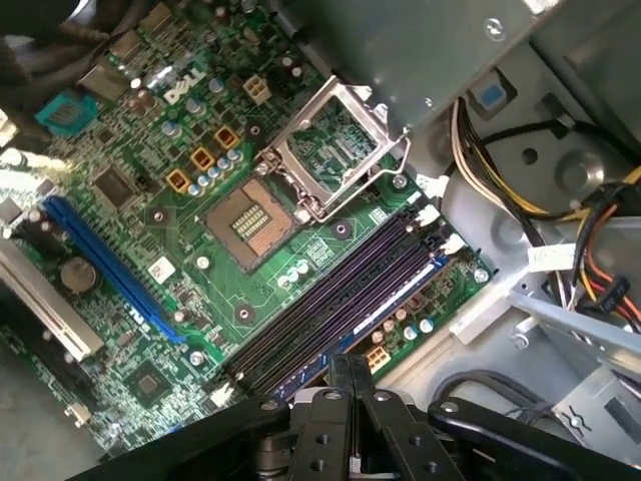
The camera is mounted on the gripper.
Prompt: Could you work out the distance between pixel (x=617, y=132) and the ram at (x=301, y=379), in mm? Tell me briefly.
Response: Measured point to point, pixel (x=617, y=132) and the ram at (x=301, y=379) are 228 mm apart.

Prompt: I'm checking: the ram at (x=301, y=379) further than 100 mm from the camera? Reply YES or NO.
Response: YES

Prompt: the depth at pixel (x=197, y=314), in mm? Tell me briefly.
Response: The camera sees pixel (x=197, y=314) at a depth of 231 mm.

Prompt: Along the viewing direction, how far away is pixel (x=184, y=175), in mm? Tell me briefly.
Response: Seen from the camera, pixel (x=184, y=175) lies at a depth of 221 mm.

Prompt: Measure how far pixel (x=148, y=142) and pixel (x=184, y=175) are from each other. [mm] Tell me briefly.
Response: Measured point to point, pixel (x=148, y=142) and pixel (x=184, y=175) are 31 mm apart.

